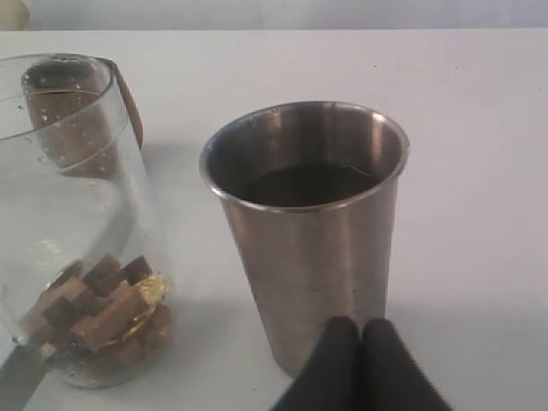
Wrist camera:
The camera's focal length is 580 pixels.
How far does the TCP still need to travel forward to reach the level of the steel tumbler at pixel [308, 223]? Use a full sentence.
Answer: Moving straight along its axis, the tool tip reaches the level of the steel tumbler at pixel [308, 223] after 102 millimeters.
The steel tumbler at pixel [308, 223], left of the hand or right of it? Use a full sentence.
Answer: The side of the gripper that the steel tumbler at pixel [308, 223] is on is the left.
